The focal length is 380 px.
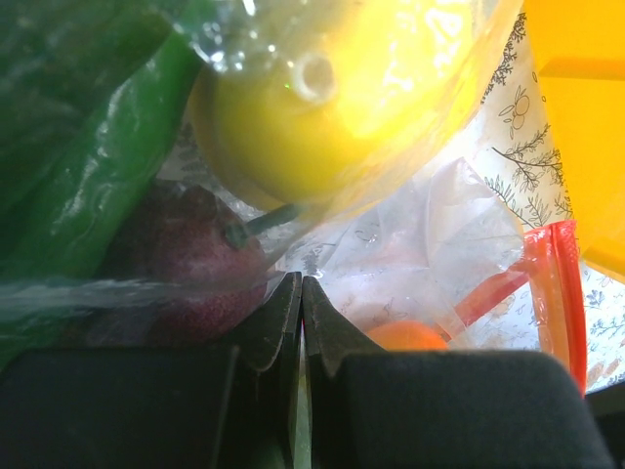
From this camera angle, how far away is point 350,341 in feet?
0.27

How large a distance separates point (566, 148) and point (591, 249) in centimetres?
9.2

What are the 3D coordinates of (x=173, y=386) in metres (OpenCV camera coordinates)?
(-0.011, 0.012, 0.031)

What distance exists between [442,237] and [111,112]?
16.4 cm

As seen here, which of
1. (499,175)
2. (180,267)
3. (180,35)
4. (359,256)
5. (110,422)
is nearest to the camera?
(110,422)

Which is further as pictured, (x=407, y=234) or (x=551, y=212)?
(x=551, y=212)

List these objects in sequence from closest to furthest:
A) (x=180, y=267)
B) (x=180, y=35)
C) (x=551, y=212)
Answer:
(x=180, y=35) < (x=180, y=267) < (x=551, y=212)

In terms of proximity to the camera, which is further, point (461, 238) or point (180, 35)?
point (461, 238)

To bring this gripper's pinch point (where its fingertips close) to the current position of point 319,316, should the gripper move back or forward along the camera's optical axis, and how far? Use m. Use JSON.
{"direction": "back", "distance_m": 0.051}

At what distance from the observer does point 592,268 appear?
27.5 centimetres

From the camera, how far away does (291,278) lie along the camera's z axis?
13.5 cm

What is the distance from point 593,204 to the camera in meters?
0.22

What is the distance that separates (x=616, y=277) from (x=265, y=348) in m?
0.28

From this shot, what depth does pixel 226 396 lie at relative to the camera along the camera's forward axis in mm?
31

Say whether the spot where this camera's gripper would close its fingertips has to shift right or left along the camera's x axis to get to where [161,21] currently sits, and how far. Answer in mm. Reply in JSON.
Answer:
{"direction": "left", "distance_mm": 33}

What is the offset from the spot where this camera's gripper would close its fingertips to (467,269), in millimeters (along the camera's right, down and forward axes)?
(94, 0, 69)

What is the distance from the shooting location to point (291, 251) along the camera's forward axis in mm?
160

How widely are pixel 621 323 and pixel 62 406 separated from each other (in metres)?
0.49

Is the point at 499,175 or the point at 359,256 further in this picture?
the point at 499,175

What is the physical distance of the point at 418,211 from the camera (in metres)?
0.18

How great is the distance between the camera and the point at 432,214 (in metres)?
0.19

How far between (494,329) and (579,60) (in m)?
0.18

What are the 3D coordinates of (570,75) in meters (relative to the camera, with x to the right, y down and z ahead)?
(0.114, -0.070, 0.163)

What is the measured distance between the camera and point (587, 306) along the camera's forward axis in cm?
32.3

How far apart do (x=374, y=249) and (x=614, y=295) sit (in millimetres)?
298

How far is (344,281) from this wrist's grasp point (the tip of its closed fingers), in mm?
37

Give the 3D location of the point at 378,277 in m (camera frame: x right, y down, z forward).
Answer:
(0.036, 0.019, 0.190)
